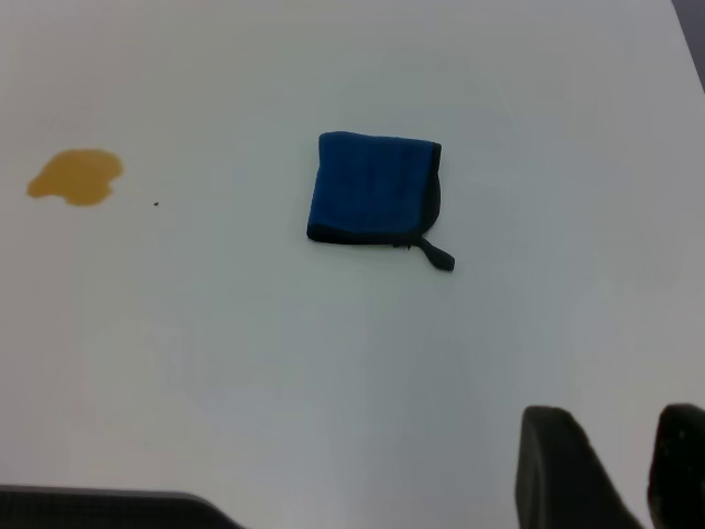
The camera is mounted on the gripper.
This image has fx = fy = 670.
<question>Please check if the stain's width goes beyond 20 centimetres. Reply YES or NO.</question>
<answer>NO</answer>
<question>Distance of the rag at pixel (x=372, y=186) relative to the stain at pixel (x=75, y=176)?</question>
<answer>26.4 centimetres</answer>
<question>Give me the depth of the rag.</question>
<answer>57.4 centimetres</answer>
